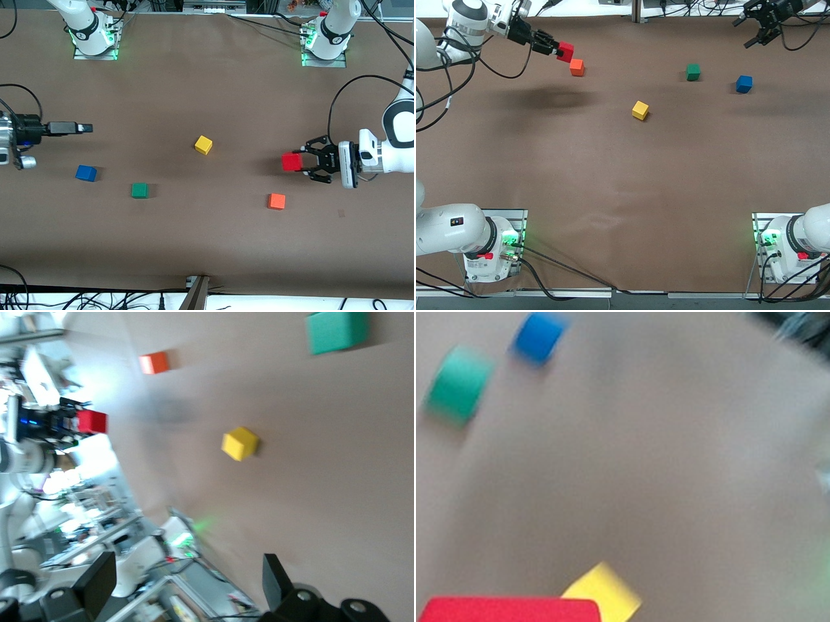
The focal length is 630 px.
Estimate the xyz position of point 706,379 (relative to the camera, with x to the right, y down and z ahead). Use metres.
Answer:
(0.149, -0.161, 1.189)

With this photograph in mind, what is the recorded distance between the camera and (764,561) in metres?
0.80

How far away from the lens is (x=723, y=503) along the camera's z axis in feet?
2.81

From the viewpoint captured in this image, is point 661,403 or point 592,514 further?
point 661,403

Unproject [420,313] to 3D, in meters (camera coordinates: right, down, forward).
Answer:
(-0.265, -0.202, 0.798)

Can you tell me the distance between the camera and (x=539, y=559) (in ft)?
1.90

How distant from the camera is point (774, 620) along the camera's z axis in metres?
0.72

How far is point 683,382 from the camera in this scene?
3.657 feet

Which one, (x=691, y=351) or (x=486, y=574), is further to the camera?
(x=691, y=351)

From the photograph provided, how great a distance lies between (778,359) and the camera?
61.03 inches

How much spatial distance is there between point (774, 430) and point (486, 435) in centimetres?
64.4

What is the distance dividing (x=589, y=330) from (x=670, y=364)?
0.555ft

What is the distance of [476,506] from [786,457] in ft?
2.19

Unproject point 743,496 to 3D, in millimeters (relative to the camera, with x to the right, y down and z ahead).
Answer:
(166, 43, 907)

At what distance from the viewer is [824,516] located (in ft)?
3.31

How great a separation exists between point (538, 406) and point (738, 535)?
0.989 ft

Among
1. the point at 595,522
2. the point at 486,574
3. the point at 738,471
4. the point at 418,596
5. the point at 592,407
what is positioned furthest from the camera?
the point at 738,471

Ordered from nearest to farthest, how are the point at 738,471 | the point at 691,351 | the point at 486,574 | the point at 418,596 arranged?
the point at 418,596 < the point at 486,574 < the point at 738,471 < the point at 691,351

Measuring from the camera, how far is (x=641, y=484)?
0.78 m

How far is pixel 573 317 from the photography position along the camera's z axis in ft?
3.49

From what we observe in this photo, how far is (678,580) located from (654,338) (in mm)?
636

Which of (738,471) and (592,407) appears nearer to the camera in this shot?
(592,407)

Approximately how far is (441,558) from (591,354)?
1.818 ft
